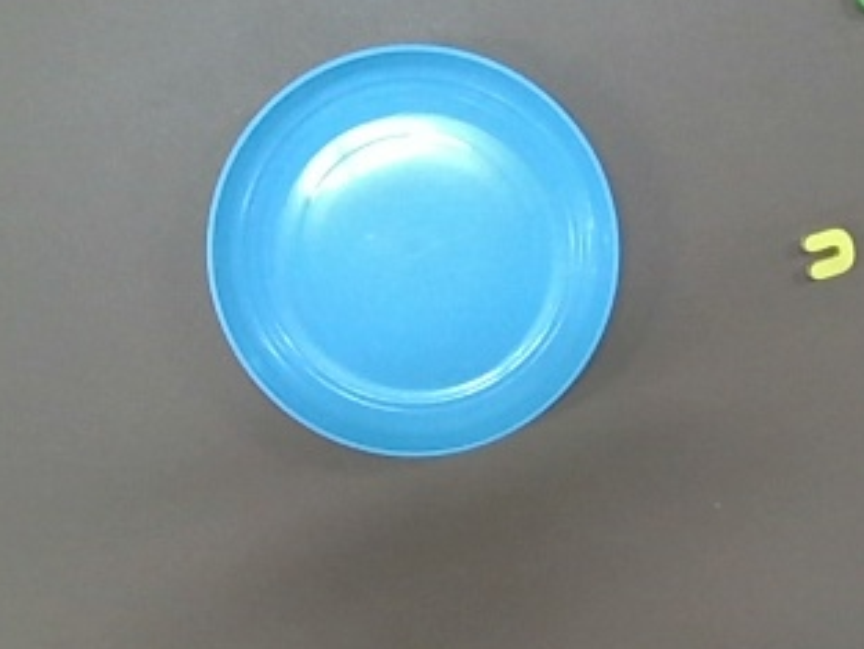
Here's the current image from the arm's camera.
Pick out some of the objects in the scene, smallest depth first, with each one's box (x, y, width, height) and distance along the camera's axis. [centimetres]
1. blue plate: [207, 47, 411, 409]; 53.0 cm
2. yellow letter: [801, 229, 55, 53]; 54.3 cm

